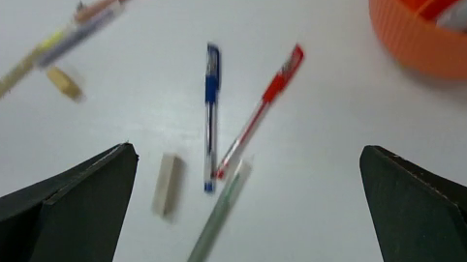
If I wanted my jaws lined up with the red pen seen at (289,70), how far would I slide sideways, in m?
It comes to 0.042 m right.
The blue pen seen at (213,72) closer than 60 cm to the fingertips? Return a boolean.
True
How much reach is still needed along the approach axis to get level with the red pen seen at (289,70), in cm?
Still 19.0 cm.
